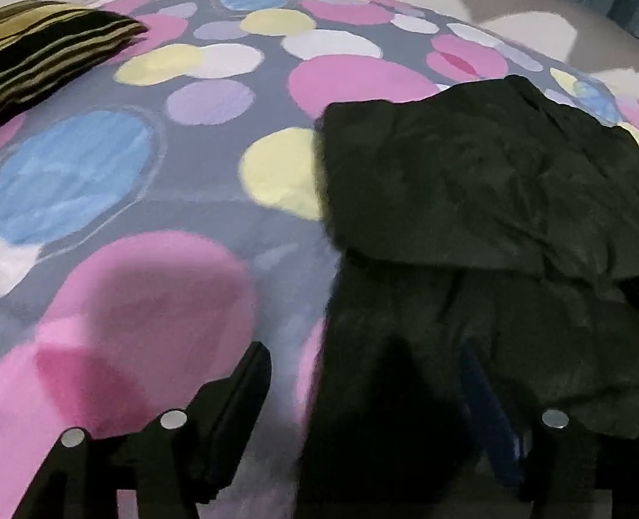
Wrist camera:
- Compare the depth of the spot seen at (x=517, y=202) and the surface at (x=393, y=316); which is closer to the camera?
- The surface at (x=393, y=316), it seems.
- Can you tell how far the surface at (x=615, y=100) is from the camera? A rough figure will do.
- Around 47 centimetres.
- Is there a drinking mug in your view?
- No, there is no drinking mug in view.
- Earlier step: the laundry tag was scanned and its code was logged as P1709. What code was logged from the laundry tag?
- P1709
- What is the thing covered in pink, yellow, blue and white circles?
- It is a bedsheet or similar bed cover.
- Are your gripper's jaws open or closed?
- Open
